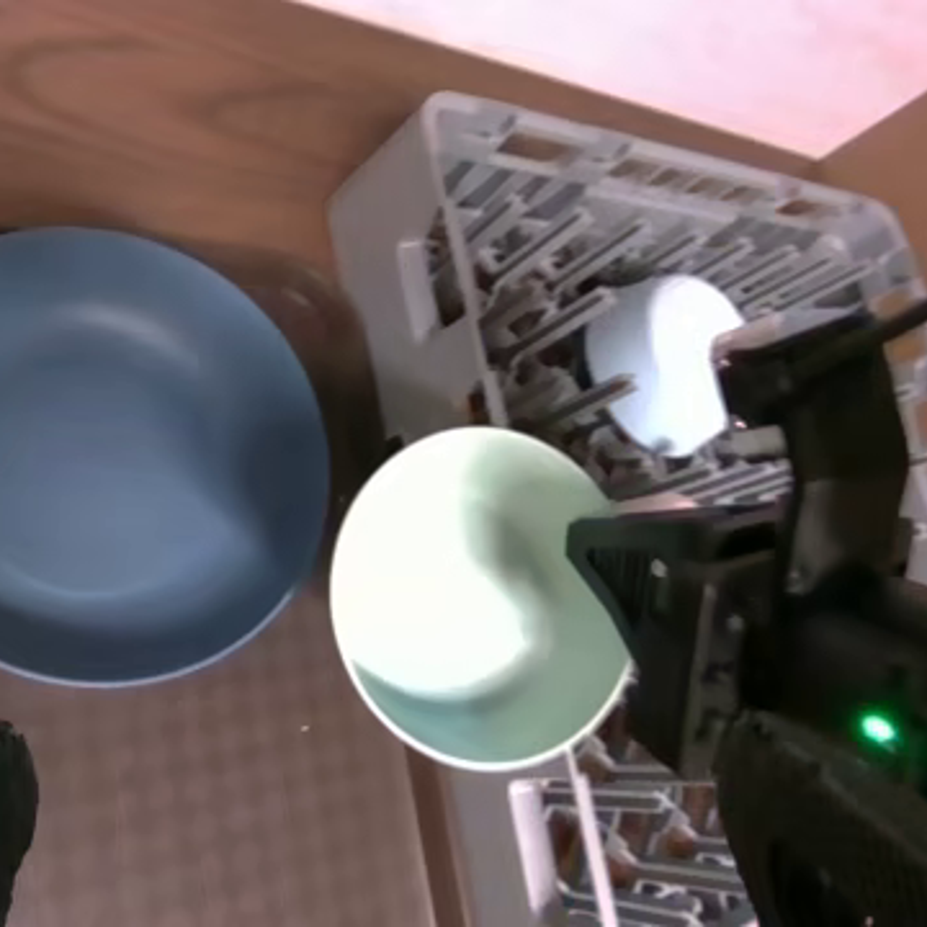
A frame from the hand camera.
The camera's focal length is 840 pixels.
The dark blue bowl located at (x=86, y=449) is how far from the camera? No need to be exact. about 39 centimeters
Along the approach vector, what's the offset from the TCP to the brown tray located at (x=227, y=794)? No need to be exact. about 21 centimeters
In which direction and by how much should the end effector translate sideways to align with the brown tray? No need to be exact. left by 6 centimeters
Estimate how far the dark blue bowl sits to the left or right of the gripper tips. No need to be exact. left by 13 centimeters
by how far is the brown tray above or below the gripper axis in the wrist cam image
No need to be exact. down by 23 centimeters
